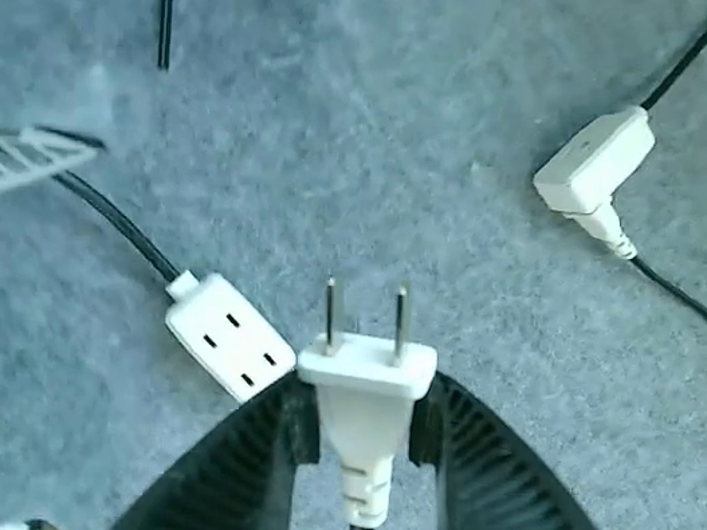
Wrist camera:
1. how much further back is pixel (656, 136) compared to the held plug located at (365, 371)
Estimated 16.6 cm.
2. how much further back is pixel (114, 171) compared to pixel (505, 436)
Estimated 13.2 cm.
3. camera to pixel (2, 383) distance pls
I'd estimate 24.0 cm.
